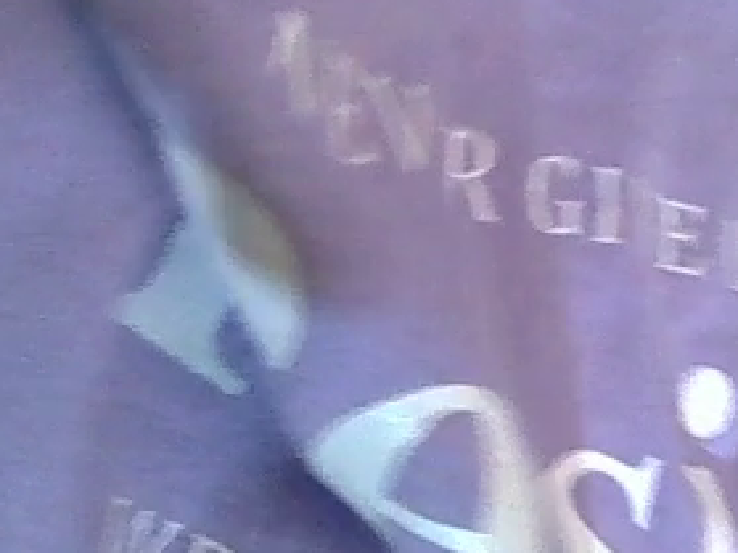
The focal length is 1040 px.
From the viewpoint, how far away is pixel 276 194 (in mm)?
97

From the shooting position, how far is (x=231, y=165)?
9.7 centimetres

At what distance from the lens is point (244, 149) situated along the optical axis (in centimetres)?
9.6

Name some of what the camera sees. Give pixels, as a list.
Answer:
- inside-out t-shirt (498, 226)

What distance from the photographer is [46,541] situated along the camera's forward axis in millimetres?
97

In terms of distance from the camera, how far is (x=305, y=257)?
0.098 m
